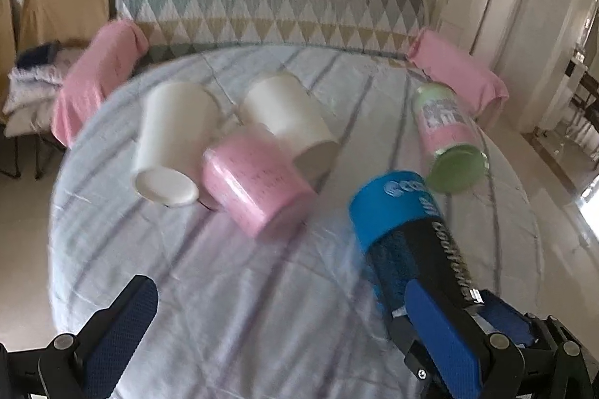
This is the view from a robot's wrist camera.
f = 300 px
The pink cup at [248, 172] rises 5.6 centimetres from the table.
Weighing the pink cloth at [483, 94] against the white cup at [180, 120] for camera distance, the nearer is the white cup.
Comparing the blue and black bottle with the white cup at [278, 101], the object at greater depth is the white cup.
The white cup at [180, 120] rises 6.4 centimetres from the table.
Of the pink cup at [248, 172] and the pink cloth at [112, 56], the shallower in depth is the pink cup.
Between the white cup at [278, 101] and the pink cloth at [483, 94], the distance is 125.0 centimetres.
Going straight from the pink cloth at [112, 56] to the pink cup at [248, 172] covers 87.8 centimetres.
